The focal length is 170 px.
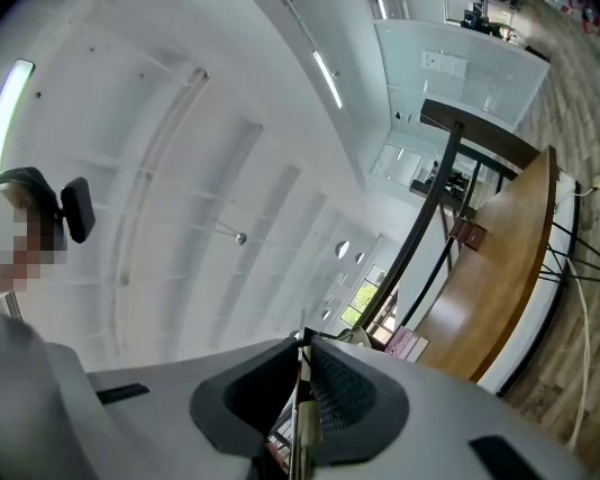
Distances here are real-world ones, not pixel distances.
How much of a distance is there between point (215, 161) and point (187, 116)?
76.8 centimetres

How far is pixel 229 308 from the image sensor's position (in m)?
3.737

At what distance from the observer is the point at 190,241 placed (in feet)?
8.364

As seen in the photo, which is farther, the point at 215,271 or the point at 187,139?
the point at 215,271

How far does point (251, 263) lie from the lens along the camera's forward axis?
3.727 m

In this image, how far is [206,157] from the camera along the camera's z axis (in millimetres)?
2194

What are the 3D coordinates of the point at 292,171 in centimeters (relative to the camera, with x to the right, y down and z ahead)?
(-16.1, -147.0, 351.1)

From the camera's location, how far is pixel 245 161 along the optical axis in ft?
8.768

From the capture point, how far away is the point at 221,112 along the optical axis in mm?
2018

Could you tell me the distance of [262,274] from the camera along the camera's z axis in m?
4.132

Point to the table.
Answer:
(507, 265)

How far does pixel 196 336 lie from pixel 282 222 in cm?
341.0

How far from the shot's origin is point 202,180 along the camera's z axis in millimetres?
2311

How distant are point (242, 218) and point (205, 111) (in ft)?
6.087

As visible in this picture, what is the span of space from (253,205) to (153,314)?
2759mm

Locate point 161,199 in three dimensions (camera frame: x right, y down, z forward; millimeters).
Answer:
(-1892, -573, 1941)
